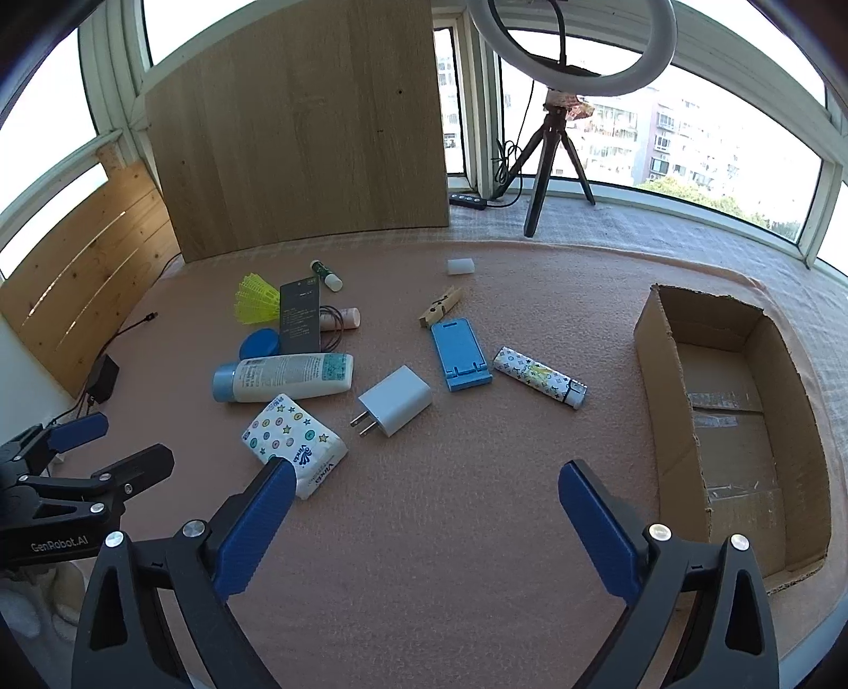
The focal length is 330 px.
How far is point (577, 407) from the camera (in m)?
0.239
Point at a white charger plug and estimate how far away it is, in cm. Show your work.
Position in the image: (395, 399)
Edges: (374, 386), (405, 424)
Apparent size = √((405 - 374)² + (424 - 386)²) = 49 px
True size ≈ 3.8 cm
Depth = focal length · true size / apparent size = 330 · 3.8 / 49 = 25.6 cm
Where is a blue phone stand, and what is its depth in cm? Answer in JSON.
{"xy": [458, 352], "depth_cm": 28.6}
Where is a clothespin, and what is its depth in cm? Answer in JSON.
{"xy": [439, 307], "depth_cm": 31.4}
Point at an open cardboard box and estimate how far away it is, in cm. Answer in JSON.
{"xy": [668, 382], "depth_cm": 19.3}
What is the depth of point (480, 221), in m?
0.441
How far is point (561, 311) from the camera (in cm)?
30.9
